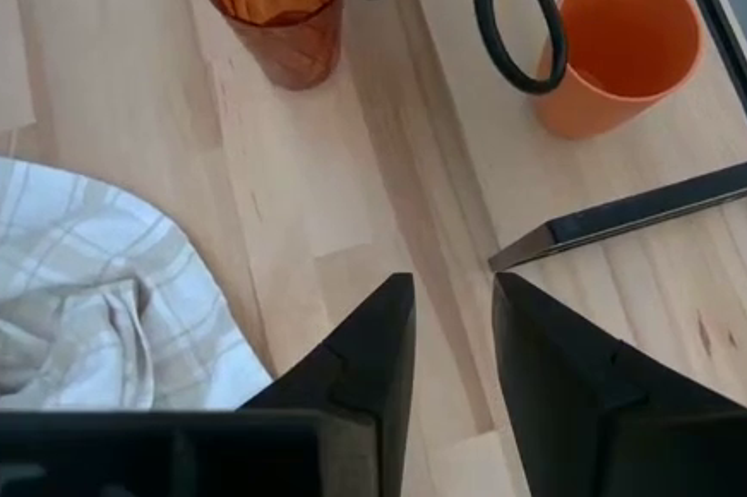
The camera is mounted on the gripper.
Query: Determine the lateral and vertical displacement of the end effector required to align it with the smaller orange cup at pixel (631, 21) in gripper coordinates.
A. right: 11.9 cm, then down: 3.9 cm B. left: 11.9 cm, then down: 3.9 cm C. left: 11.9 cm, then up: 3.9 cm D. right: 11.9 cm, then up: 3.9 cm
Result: D. right: 11.9 cm, then up: 3.9 cm
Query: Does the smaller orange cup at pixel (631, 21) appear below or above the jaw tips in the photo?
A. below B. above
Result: B. above
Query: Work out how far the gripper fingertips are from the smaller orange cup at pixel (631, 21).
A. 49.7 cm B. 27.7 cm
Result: B. 27.7 cm
